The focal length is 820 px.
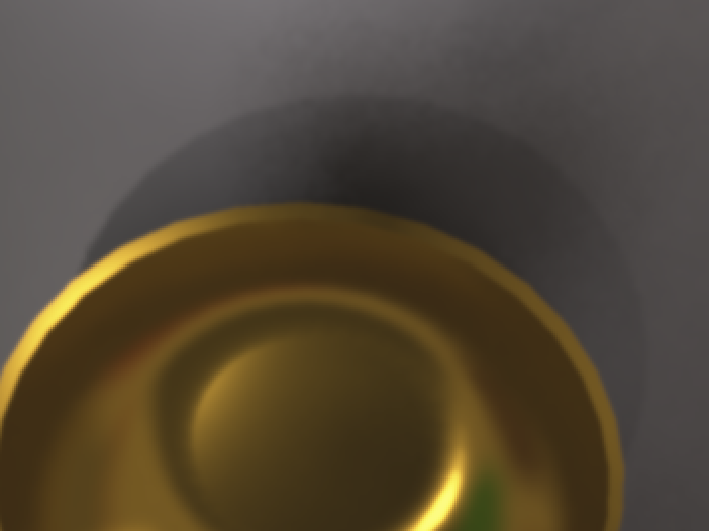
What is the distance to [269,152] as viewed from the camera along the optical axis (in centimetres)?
17.6

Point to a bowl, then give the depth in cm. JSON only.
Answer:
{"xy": [306, 465], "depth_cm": 19.6}

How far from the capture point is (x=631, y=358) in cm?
19.3

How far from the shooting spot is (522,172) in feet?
0.586

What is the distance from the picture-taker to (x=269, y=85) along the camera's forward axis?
0.564 feet

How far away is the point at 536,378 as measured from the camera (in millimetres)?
173

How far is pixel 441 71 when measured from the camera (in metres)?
0.172
